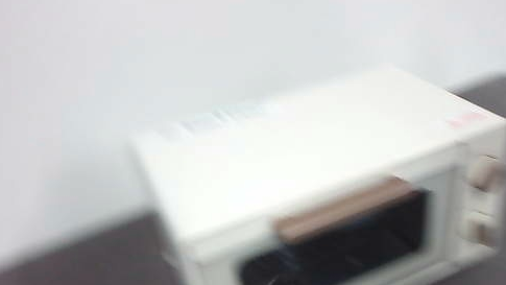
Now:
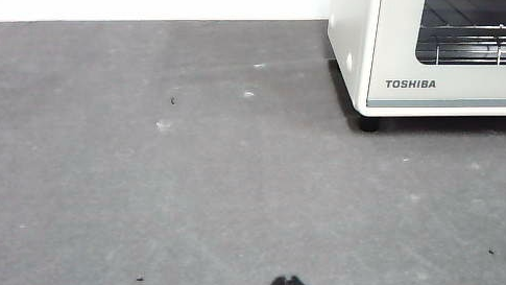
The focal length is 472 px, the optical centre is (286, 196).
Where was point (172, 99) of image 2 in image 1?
out of view
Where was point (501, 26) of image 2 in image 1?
hidden
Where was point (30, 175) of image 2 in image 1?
out of view
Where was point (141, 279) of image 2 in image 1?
out of view
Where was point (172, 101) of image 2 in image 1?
out of view
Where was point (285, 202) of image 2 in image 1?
out of view
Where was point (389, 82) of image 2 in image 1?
out of view
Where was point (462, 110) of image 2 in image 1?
out of view
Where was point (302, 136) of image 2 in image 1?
out of view
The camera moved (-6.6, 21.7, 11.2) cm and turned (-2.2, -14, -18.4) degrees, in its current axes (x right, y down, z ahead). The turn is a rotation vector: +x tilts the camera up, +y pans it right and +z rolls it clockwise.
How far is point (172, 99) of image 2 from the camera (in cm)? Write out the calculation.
Same point in image 1: out of view, so can't triangulate
Estimated depth ≈ 46.5 cm
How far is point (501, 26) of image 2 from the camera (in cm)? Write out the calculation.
Same point in image 1: hidden, so can't triangulate
Estimated depth ≈ 35.8 cm
